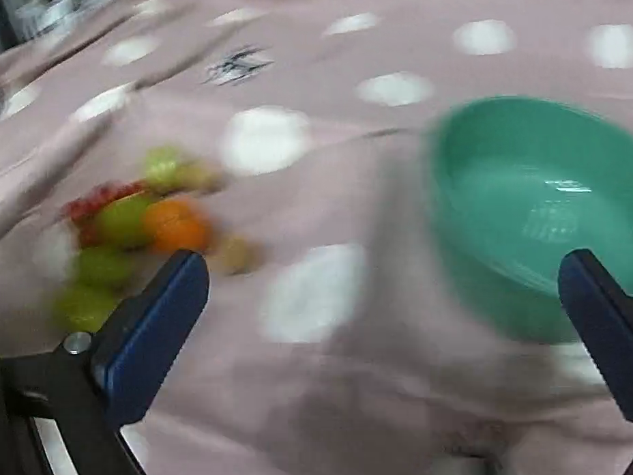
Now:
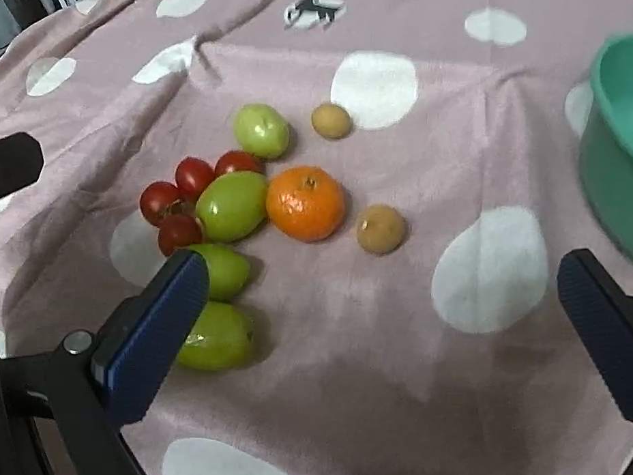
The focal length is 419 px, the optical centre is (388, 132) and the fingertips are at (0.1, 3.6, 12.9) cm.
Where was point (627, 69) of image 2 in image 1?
[488, 130]
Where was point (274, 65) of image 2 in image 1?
[188, 114]
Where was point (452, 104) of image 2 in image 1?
[325, 155]
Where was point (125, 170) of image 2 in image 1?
[55, 189]
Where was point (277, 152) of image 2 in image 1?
[173, 185]
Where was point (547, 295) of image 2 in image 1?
[358, 318]
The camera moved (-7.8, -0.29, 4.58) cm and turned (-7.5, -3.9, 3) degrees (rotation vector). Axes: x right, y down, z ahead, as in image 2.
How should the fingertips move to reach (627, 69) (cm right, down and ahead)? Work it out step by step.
In image 1: (488, 130)
Lens distortion: too large to triangulate
Estimated depth ≈ 28.2 cm
Right of the camera ≈ 18.3 cm
Down from the camera ≈ -4.8 cm
From the fingertips = (right, down, depth) - fingertips = (18.3, -4.8, 28.2) - (0.1, 3.6, 12.9) = (18.2, -8.4, 15.3) cm
Between the fingers? no
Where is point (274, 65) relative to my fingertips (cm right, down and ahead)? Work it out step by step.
In image 1: (188, 114)
Lens distortion: too large to triangulate
Estimated depth ≈ 33.8 cm
Right of the camera ≈ -9.6 cm
Down from the camera ≈ -5.6 cm
From the fingertips = (right, down, depth) - fingertips = (-9.6, -5.6, 33.8) - (0.1, 3.6, 12.9) = (-9.7, -9.2, 20.9) cm
Between the fingers? no
